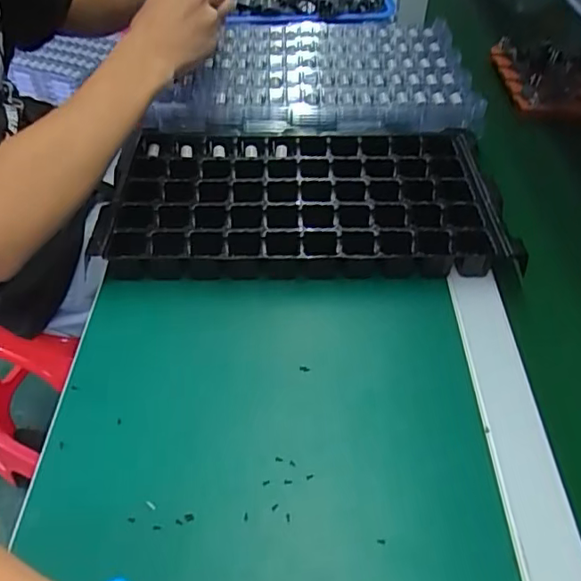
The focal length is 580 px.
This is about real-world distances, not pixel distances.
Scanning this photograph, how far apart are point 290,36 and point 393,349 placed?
47.8 centimetres

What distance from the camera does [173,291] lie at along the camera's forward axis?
0.49m

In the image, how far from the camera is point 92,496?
0.36 meters

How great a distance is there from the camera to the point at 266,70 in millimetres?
671

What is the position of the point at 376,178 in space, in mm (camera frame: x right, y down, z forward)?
(83, -108, 560)

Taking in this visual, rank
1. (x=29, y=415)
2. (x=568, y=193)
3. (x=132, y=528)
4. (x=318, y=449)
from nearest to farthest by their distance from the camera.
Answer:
(x=132, y=528)
(x=318, y=449)
(x=568, y=193)
(x=29, y=415)

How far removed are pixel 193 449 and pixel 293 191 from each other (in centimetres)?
26.2

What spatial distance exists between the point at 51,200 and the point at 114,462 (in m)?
0.20

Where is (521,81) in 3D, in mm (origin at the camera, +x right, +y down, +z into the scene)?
(290, -262, 731)

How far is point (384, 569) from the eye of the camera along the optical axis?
33.5cm

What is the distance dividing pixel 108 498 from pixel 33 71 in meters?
0.92

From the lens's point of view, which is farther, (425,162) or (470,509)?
(425,162)

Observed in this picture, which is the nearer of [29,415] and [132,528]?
[132,528]

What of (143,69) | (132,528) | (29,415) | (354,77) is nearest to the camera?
(132,528)

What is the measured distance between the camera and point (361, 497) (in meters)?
0.36

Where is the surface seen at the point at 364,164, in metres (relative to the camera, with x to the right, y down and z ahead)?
(0.074, -0.125, 0.579)

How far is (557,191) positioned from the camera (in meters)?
0.59

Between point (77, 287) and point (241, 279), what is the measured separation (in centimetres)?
30.8

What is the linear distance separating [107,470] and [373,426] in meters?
0.18

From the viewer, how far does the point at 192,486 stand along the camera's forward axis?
368 mm

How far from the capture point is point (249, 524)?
13.91 inches

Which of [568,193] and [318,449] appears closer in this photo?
[318,449]

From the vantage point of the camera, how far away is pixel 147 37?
1.853ft
